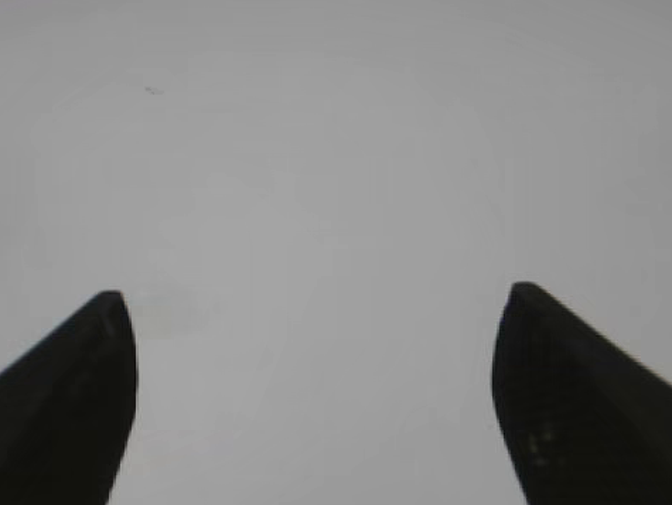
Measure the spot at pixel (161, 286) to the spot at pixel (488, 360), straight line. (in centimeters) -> 16.8 cm.
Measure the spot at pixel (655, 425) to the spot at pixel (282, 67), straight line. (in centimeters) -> 40.8 cm.
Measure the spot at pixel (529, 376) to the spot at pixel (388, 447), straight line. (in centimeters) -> 22.2 cm.
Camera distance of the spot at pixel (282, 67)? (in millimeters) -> 455 mm.
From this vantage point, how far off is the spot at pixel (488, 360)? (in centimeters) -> 34.4 cm.
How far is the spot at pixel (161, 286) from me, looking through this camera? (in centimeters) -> 35.9 cm.
